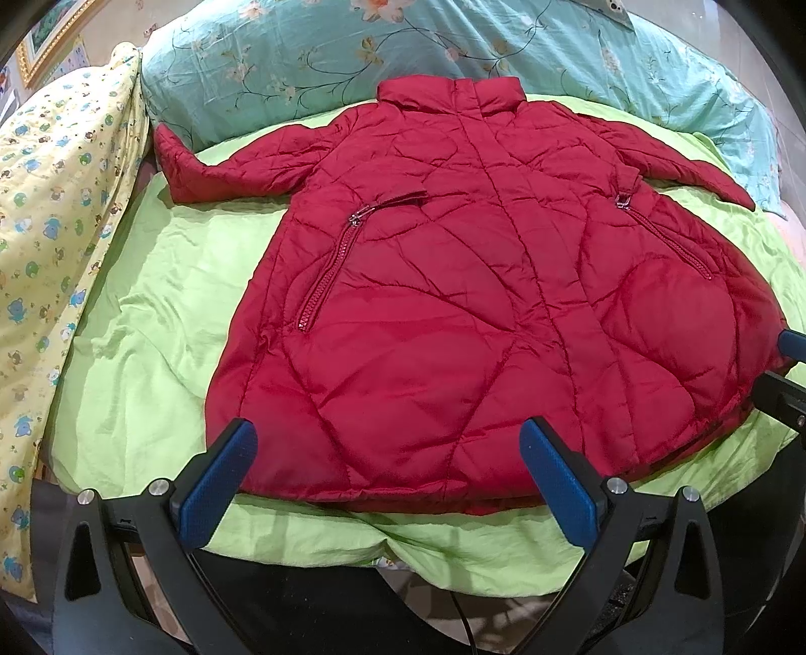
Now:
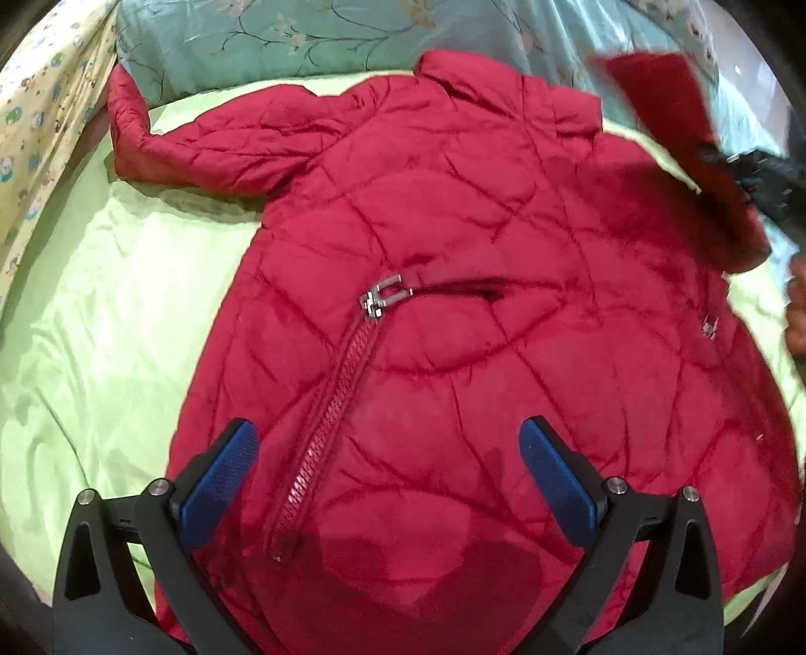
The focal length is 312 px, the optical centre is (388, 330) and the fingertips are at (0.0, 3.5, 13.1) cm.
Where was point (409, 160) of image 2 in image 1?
[373, 154]
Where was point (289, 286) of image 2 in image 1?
[310, 220]
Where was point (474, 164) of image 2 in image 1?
[413, 147]
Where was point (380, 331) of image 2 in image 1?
[359, 228]
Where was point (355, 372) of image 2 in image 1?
[347, 245]
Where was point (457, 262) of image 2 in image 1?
[396, 191]
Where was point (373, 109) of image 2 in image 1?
[348, 130]
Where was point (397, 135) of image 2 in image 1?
[365, 142]
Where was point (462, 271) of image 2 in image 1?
[399, 193]
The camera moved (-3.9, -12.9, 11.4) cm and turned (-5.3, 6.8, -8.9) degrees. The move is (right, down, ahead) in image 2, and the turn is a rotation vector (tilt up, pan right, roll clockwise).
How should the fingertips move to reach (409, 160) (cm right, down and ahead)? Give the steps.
Match in image 1: (373, 154)
Lens distortion: too large to triangulate
Estimated depth ≈ 21.7 cm
Right of the camera ≈ 1.7 cm
Down from the camera ≈ -13.1 cm
From the fingertips = (right, down, depth) - fingertips = (1.7, -13.1, 21.7) - (0.0, 3.5, 13.1) = (1.7, -16.6, 8.6) cm
Between the fingers? no
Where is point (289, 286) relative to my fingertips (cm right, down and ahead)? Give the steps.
Match in image 1: (310, 220)
Lens distortion: too large to triangulate
Estimated depth ≈ 16.6 cm
Right of the camera ≈ -5.5 cm
Down from the camera ≈ -2.4 cm
From the fingertips = (right, down, depth) - fingertips = (-5.5, -2.4, 16.6) - (0.0, 3.5, 13.1) = (-5.5, -5.9, 3.5) cm
Between the fingers? no
